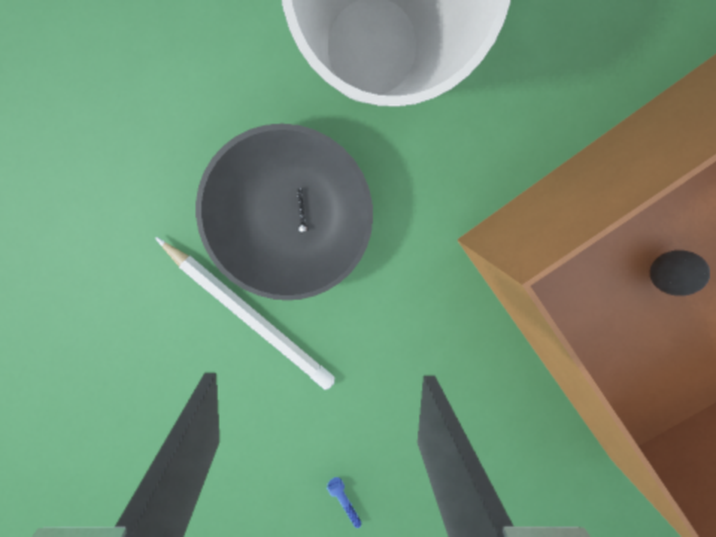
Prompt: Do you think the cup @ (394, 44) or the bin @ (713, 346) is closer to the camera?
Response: Closer: the cup

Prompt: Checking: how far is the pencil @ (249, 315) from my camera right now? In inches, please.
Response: Close to 9.3 inches.

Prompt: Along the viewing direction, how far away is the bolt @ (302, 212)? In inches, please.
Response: 8.8 inches from the camera.

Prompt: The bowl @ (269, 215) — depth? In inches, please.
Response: 8.9 inches from the camera.

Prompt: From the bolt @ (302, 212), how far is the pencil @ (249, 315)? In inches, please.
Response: Roughly 2.8 inches in a straight line.

